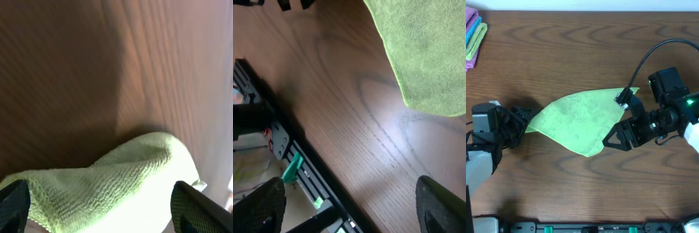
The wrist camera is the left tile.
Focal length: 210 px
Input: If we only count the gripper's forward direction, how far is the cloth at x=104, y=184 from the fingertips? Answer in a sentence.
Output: The remaining forward travel before the fingers are even with the cloth at x=104, y=184 is 0.031 meters.
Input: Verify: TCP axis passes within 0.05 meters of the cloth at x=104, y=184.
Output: yes
